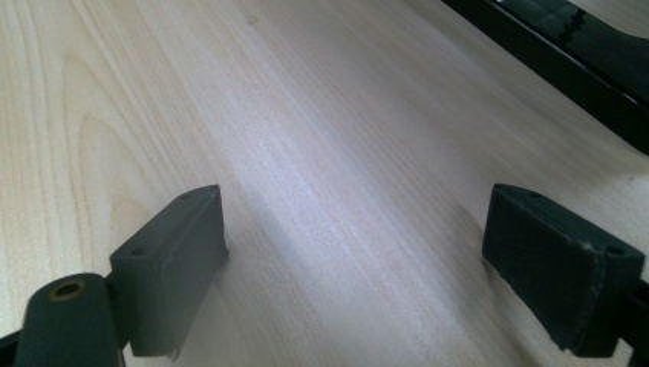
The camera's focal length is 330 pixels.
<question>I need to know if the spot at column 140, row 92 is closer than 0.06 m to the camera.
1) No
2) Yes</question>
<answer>1</answer>
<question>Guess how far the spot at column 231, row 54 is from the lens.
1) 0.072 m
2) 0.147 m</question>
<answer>2</answer>
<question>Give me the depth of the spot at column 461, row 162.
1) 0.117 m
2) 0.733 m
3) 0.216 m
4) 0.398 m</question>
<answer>1</answer>
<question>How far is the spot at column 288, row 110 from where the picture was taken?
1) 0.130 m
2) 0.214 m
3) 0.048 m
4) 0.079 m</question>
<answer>1</answer>
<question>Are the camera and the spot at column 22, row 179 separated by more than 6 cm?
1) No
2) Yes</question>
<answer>2</answer>
